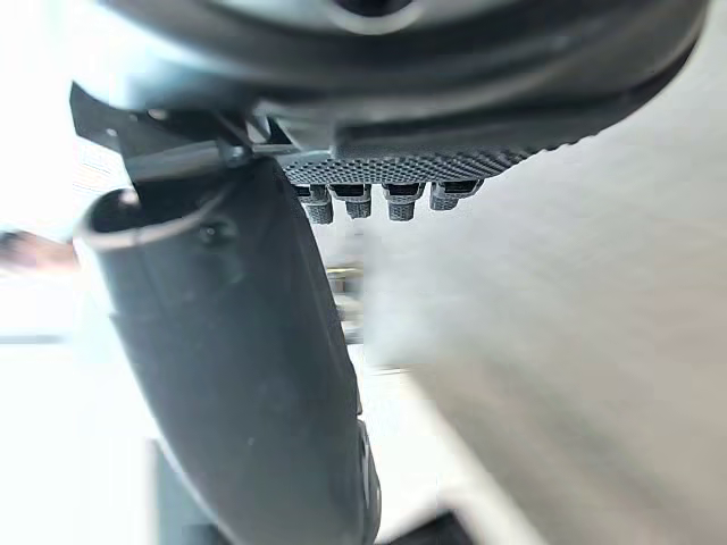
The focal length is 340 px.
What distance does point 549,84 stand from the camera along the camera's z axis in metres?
0.049

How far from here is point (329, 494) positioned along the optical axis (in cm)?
6.2

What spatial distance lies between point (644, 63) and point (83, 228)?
0.260 feet

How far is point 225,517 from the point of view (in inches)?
2.20

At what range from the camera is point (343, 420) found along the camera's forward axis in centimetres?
6.4

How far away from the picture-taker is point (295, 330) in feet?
0.184

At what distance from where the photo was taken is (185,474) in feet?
0.172

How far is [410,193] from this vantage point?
12.0 cm

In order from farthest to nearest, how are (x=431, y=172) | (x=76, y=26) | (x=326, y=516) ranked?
(x=431, y=172)
(x=326, y=516)
(x=76, y=26)

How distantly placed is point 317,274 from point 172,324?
2.5 cm

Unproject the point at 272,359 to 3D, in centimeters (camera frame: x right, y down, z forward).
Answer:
(-1.5, 1.2, 5.3)

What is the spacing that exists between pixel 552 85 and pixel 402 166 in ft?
0.126

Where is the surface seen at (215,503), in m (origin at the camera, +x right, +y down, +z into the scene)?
(-0.024, 0.035, 0.055)

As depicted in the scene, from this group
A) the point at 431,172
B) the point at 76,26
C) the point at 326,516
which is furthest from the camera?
the point at 431,172

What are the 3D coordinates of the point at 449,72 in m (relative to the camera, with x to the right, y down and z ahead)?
(0.011, -0.027, 0.046)

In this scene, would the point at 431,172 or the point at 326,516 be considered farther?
the point at 431,172

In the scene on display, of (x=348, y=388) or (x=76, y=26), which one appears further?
(x=348, y=388)

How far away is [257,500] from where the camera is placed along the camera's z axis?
57 millimetres

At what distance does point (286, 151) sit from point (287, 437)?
4.9 centimetres

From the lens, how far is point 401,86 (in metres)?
0.047

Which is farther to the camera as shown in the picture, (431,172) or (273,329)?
(431,172)

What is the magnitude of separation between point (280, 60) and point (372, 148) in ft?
0.068

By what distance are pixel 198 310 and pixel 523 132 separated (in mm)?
56
